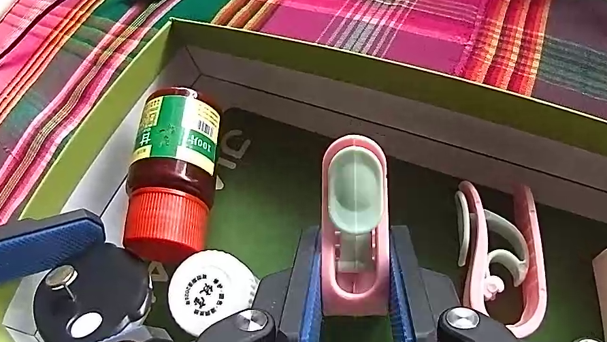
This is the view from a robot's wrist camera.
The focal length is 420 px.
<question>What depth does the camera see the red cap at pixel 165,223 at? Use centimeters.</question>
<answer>Roughly 11 centimeters.</answer>
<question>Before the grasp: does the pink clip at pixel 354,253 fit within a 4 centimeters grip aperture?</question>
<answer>Yes</answer>
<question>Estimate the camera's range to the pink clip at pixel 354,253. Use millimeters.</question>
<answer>It's 108 millimeters away.</answer>
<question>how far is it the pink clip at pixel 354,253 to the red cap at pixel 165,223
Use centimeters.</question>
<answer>Looks like 6 centimeters.</answer>
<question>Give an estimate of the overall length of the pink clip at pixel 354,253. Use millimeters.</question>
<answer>Around 49 millimeters long.</answer>
